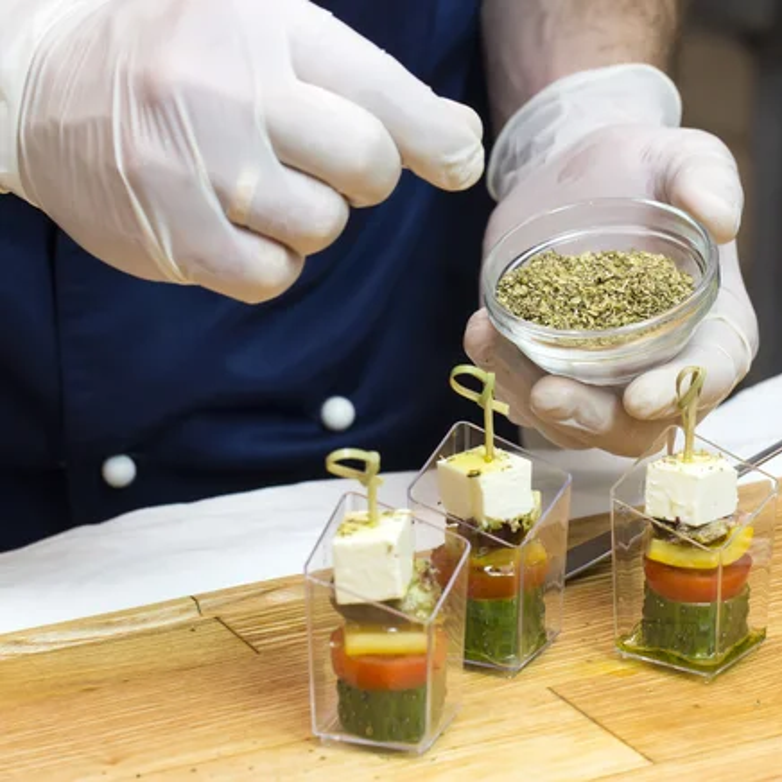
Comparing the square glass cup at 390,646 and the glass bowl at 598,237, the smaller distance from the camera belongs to the square glass cup.
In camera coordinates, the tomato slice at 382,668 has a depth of 0.703 meters.
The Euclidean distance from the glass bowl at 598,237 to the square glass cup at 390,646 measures 0.208 meters.
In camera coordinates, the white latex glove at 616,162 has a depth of 0.875 meters.
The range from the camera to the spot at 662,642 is 0.756 meters.
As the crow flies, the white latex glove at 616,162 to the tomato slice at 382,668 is 0.252 meters.
